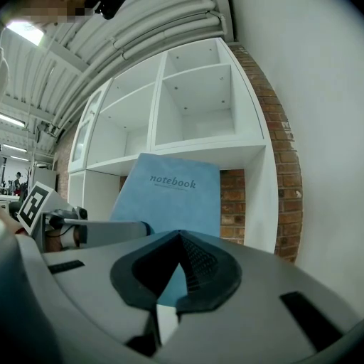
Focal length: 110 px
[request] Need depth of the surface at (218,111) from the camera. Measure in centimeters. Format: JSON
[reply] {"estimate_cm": 46.8}
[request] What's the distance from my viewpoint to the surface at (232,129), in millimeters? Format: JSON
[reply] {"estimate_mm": 444}
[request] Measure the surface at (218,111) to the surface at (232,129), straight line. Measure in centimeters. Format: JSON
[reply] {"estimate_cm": 12.3}
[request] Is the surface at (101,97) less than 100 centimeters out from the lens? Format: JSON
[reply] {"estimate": true}
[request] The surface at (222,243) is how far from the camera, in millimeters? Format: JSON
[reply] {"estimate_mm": 79}
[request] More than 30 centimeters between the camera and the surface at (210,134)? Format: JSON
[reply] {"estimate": true}
